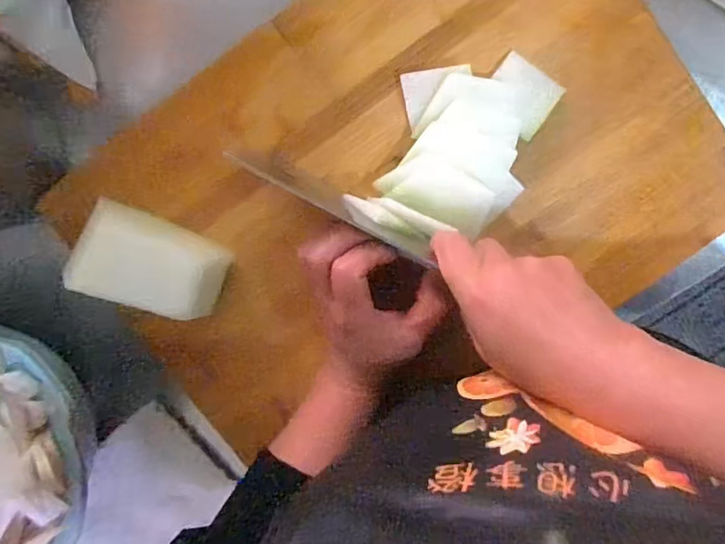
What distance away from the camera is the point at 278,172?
388mm

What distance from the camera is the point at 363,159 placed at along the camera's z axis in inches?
15.20

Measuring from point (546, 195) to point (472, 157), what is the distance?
0.072 metres

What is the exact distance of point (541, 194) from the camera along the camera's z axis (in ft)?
1.228

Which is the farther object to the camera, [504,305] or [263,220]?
[263,220]

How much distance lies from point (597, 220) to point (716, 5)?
0.180m

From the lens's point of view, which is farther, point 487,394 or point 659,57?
point 659,57

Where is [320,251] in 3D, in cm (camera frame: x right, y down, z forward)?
(-2.2, -1.4, 32.0)

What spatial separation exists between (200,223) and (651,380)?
12.27 inches

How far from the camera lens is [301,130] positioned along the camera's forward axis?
1.267 feet

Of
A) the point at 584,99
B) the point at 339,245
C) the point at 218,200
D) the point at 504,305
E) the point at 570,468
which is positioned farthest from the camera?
the point at 218,200

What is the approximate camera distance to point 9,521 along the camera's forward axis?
38.1 cm

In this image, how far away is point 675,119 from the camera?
13.52 inches

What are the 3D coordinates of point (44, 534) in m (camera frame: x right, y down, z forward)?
(-0.200, 0.166, 0.398)

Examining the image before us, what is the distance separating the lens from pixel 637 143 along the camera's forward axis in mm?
353

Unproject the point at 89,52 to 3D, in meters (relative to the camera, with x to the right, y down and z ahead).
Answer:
(-0.200, -0.167, 0.417)

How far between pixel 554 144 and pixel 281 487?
0.289 meters

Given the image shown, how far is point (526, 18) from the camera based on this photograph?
13.71 inches

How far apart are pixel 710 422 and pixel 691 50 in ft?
0.996

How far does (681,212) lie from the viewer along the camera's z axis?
0.362m

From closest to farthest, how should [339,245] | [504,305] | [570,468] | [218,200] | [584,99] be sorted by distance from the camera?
[570,468], [504,305], [339,245], [584,99], [218,200]

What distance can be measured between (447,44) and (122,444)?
0.395m

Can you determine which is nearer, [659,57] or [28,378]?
[659,57]
